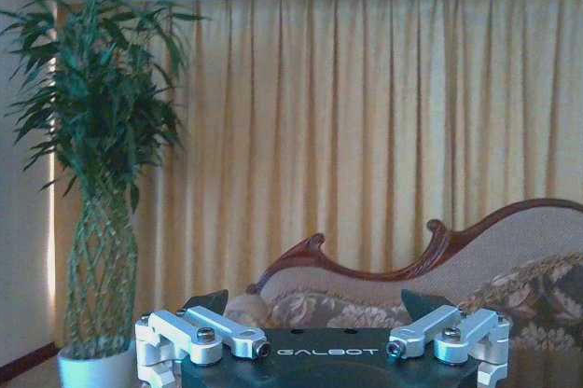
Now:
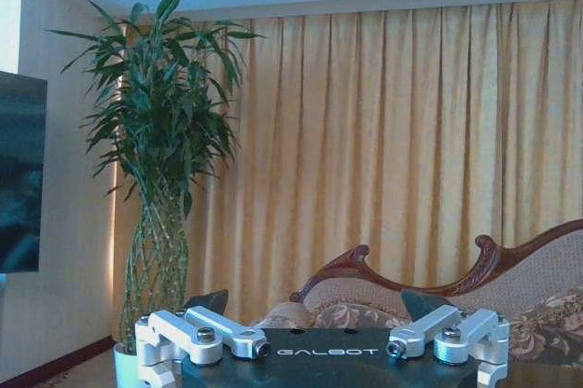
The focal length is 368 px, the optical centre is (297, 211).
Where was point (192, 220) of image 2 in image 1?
[140, 214]
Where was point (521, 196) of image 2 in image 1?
[469, 180]
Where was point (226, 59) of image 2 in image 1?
[170, 42]
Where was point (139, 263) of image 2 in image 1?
[83, 262]
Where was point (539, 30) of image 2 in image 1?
[482, 18]
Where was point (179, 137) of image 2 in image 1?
[121, 126]
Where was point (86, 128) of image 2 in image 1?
[12, 116]
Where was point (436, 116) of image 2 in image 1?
[387, 102]
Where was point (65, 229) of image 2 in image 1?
out of view
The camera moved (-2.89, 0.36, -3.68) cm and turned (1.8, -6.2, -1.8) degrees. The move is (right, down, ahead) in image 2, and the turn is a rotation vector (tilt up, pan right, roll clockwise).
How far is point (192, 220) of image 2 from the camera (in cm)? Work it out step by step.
Same point in image 1: (140, 214)
Lens distortion: small
With the camera's turn undone = (140, 214) rotated by (-1.8, 6.2, 1.8) degrees = (185, 221)
Disparity in x = 185 − 192 = -7 px, too small to triangulate
Estimated depth ≈ 249.5 cm
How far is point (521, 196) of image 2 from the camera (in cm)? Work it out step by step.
Same point in image 1: (469, 180)
Lens distortion: small
With the camera's turn undone = (469, 180) rotated by (-1.8, 6.2, 1.8) degrees = (521, 196)
Disparity in x = 521 − 521 = 0 px, too small to triangulate
Estimated depth ≈ 214.7 cm
